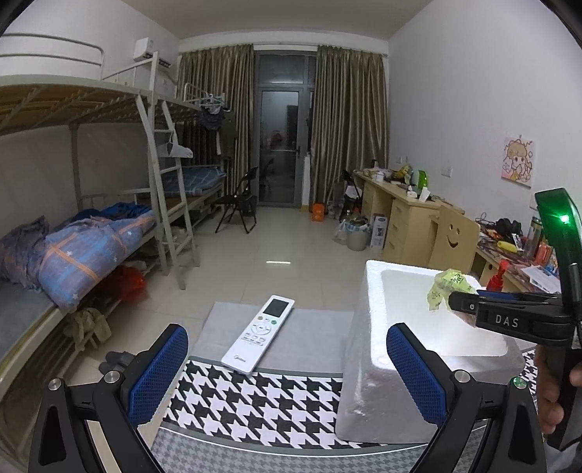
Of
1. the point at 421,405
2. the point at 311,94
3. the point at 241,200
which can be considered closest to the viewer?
the point at 421,405

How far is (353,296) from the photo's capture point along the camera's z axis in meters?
1.761

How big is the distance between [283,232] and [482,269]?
2.313 meters

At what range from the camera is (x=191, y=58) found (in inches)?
113.41

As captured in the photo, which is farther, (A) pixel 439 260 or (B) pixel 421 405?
(A) pixel 439 260

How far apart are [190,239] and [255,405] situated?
6.186ft

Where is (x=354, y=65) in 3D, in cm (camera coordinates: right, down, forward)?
(98.0, -267.2, 294.2)

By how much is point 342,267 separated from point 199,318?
133.5 centimetres

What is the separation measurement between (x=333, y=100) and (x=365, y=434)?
3.790 metres

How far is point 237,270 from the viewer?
6.656ft

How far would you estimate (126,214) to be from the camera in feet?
4.548

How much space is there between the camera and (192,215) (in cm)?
285.7

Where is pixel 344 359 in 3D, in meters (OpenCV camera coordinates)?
(0.084, 0.190, 0.334)

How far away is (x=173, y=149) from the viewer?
1.617m

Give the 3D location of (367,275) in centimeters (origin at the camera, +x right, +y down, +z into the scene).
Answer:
(9.0, 4.4, 27.1)

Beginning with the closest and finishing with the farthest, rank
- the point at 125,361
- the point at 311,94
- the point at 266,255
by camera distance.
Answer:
the point at 125,361 → the point at 266,255 → the point at 311,94

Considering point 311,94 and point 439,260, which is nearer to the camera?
point 439,260

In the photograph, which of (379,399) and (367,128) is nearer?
(379,399)

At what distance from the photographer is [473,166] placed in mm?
1487

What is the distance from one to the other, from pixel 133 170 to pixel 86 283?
226.5cm

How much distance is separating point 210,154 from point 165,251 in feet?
7.035

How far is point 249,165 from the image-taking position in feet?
11.885

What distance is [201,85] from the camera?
3.073 meters
